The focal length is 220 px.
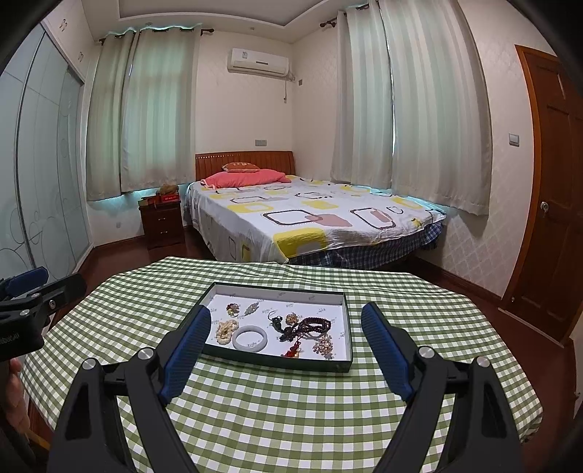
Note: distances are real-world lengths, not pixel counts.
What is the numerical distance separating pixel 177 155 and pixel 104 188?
3.102 ft

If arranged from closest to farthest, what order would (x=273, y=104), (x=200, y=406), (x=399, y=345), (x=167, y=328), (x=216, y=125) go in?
(x=399, y=345) < (x=200, y=406) < (x=167, y=328) < (x=216, y=125) < (x=273, y=104)

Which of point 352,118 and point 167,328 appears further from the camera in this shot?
point 352,118

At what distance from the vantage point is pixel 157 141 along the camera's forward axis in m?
2.005

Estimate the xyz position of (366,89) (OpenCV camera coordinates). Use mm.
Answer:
(778, -1527, 1617)

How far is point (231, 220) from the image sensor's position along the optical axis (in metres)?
1.092

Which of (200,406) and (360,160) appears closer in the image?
(200,406)

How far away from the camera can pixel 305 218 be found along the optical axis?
3.279 ft

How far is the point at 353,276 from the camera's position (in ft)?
2.247

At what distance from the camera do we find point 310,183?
91.52 inches

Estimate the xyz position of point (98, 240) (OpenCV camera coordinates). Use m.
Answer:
(-2.259, -0.107, 2.011)

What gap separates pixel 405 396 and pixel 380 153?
203.8 cm

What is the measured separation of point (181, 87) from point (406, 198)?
2624 mm

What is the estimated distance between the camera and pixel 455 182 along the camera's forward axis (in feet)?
3.980

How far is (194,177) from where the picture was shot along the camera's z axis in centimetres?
232.9

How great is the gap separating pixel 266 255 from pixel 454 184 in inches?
57.52

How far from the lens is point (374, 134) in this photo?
5.589ft

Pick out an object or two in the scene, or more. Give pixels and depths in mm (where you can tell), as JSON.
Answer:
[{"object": "pale jade bangle", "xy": [250, 339]}, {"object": "shallow dark tray", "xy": [277, 360], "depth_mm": 340}, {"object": "cream bead bracelet", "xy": [225, 329]}, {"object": "red tassel", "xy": [292, 351], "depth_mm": 373}]
